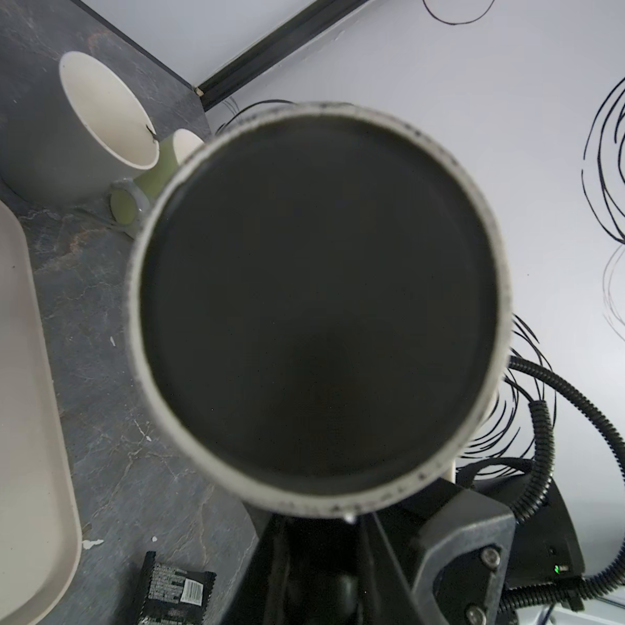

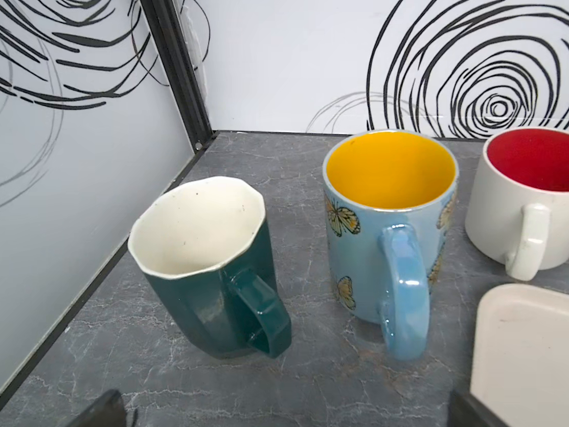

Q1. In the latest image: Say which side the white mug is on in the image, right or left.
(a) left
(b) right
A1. (b)

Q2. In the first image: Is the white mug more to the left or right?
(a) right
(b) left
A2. (b)

